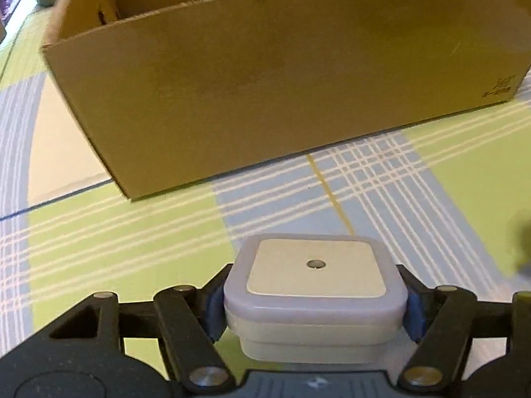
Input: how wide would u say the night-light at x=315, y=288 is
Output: 5.6 centimeters
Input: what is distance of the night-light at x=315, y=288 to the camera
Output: 11.1 centimeters
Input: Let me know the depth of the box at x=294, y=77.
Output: 18.9 centimeters
